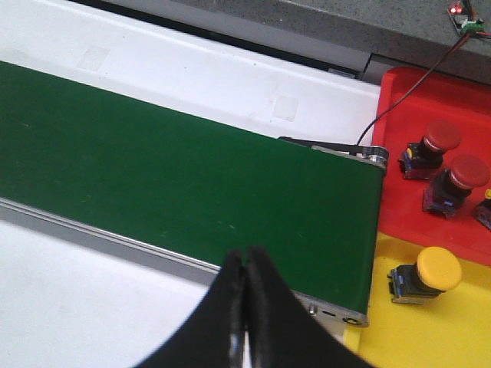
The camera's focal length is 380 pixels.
(1) Across, is the red button located at (442,134) bigger than 2 centimetres? Write 1 for yes and 0 for no.
Solution: 1
(2) Could you tell me whether the yellow button located at (439,267) would fit into a gap 5 centimetres wide? Write 1 for yes and 0 for no.
Solution: 1
(3) Who's closer to the camera, the red button located at (442,134) or the yellow button located at (439,267)?
Solution: The yellow button.
